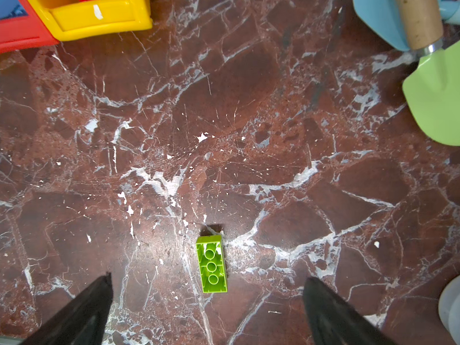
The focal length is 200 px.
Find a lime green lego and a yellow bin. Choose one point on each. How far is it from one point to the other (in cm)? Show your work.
Lime green lego: at (209, 244), depth: about 25.3 cm
Yellow bin: at (74, 19), depth: about 21.6 cm
Offset across the image: about 28.7 cm
Depth offset = 25.3 - 21.6 = 3.7 cm
Straight-line distance = sqrt(offset across the image^2 + depth offset^2) = sqrt(28.7^2 + 3.7^2) = 28.9 cm
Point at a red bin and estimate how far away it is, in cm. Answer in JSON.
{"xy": [18, 33], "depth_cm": 23.2}
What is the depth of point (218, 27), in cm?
23.0
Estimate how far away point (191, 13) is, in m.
0.233
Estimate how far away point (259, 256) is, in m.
0.258
